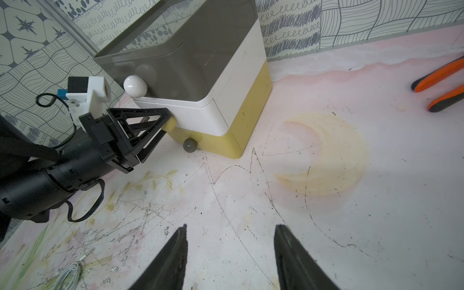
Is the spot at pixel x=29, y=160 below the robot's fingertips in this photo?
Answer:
No
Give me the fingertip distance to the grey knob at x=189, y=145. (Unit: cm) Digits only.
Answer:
24.2
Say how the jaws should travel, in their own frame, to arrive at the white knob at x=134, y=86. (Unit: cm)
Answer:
left 13.0, up 5.2, forward 16.3
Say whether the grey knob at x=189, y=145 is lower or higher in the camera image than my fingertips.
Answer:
Higher
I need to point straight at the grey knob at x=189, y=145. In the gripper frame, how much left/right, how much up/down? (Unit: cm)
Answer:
left 8.2, down 6.0
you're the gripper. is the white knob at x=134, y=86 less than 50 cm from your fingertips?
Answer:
Yes
